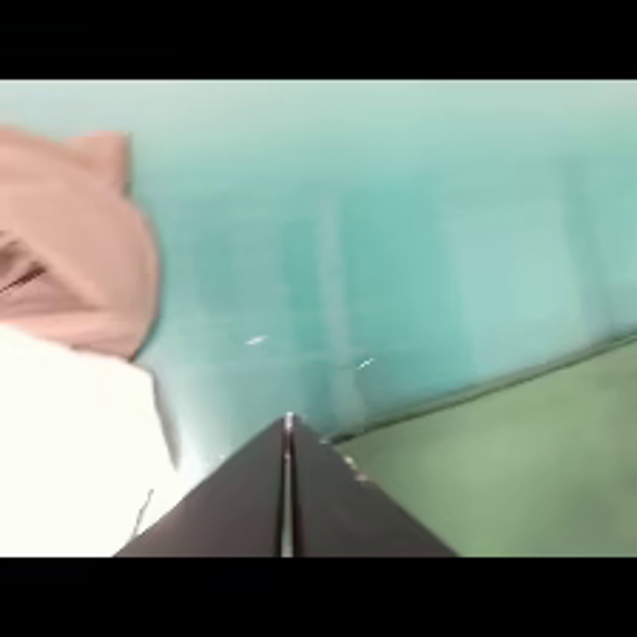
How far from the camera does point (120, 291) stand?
447mm

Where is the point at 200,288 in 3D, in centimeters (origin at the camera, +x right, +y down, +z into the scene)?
(-6.5, -2.8, 46.2)

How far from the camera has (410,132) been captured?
50.3 centimetres

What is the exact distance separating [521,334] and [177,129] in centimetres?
28.2

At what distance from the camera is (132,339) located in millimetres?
448

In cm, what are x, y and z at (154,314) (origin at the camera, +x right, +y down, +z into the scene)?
(-9.5, -1.0, 45.6)

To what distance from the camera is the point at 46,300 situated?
1.433 feet

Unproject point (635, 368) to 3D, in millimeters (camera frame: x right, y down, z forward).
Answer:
(232, 27, 469)

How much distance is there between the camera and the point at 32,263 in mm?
437

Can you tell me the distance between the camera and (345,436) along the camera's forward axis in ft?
1.46

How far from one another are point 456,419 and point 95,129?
0.32m

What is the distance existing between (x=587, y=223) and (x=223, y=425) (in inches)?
11.72

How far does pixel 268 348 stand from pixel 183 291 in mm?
69

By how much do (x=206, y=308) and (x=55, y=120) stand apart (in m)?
0.18

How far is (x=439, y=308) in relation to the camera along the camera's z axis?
18.54 inches

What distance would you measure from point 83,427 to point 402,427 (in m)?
0.20

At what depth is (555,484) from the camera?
1.462ft

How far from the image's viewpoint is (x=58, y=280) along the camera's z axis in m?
0.44
